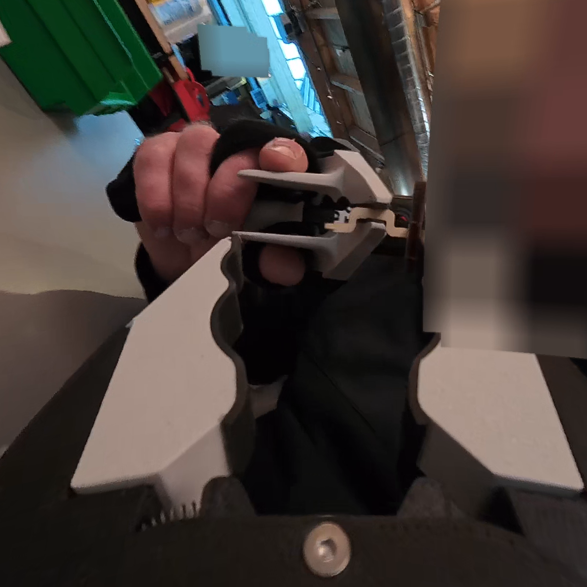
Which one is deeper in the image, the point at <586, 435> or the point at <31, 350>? the point at <31, 350>
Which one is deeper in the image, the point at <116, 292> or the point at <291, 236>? the point at <116, 292>
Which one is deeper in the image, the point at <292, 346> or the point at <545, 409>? the point at <292, 346>
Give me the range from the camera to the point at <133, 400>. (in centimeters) 7.7 cm
